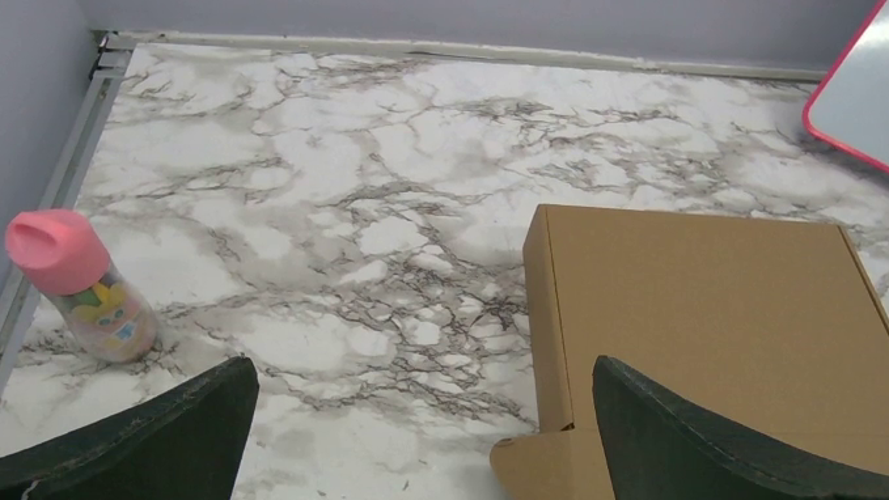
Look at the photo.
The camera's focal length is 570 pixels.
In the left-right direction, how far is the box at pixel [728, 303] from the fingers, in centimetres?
21.3 cm to the right or so.

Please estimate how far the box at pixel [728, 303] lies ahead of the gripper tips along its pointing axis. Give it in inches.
7.1 in in the pointing direction.

